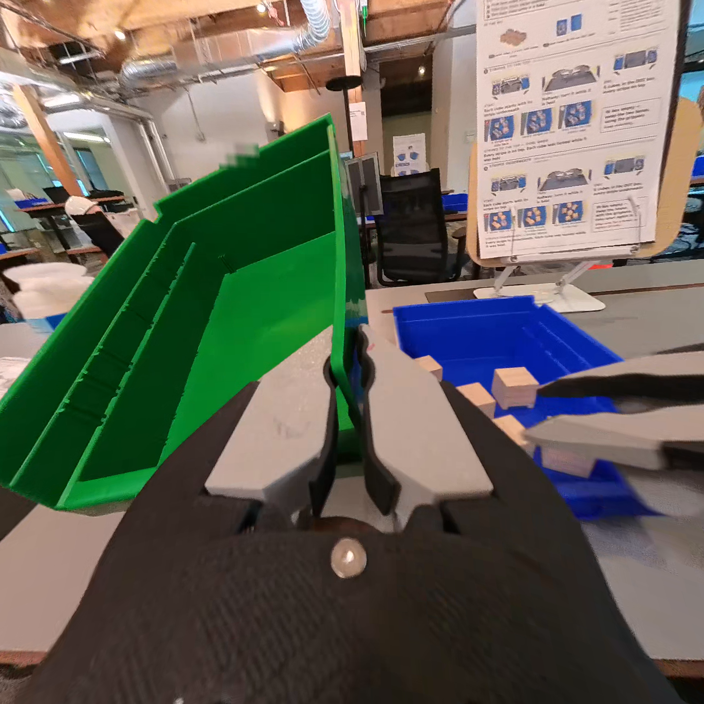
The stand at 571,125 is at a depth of 482 millimetres.
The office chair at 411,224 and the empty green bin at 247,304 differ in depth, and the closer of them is the empty green bin.
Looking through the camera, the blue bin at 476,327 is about 462 millimetres away.
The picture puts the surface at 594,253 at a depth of 509 millimetres.
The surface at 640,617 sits 206 millimetres from the camera.
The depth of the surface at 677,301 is 588 millimetres.
